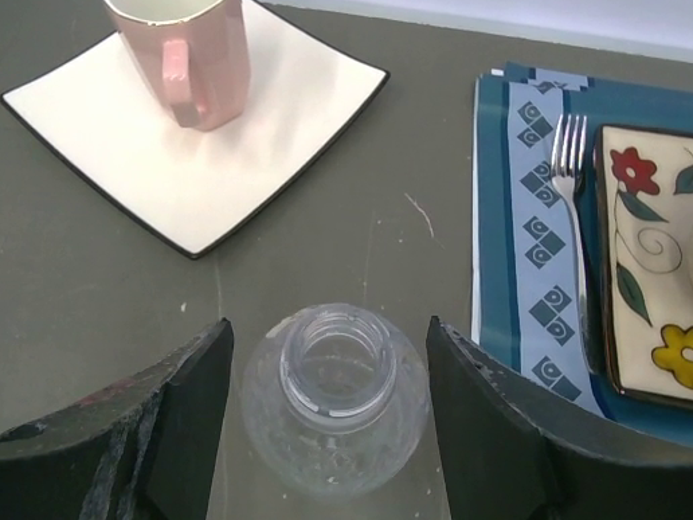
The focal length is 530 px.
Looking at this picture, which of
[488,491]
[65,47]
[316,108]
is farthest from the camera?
[65,47]

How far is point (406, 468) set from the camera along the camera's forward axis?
310 mm

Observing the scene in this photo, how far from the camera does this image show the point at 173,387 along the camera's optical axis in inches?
3.76

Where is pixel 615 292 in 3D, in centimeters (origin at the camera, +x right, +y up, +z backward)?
(17.5, -2.1, -34.0)

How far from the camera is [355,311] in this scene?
1.135 ft

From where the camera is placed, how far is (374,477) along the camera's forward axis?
305mm

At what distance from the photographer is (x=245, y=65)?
1.222 ft

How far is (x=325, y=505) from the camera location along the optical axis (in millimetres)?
299

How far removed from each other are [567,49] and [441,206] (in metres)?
0.213

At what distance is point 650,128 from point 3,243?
490 millimetres

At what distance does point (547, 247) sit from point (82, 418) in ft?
1.145

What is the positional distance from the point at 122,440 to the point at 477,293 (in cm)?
31.0

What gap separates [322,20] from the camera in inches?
18.67

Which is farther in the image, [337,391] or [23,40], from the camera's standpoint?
[23,40]

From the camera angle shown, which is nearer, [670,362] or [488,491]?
[488,491]

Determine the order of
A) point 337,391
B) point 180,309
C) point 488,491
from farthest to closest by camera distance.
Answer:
point 180,309
point 337,391
point 488,491

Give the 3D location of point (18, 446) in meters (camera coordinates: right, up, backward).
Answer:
(-0.042, -0.024, -0.066)

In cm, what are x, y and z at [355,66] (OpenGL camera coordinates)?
(0.7, 15.6, -42.4)

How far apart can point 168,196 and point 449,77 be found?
253 mm

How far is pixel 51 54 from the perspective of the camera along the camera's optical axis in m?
0.445

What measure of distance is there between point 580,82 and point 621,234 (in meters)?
0.159

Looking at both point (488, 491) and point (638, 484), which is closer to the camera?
point (638, 484)

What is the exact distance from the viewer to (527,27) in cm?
49.6
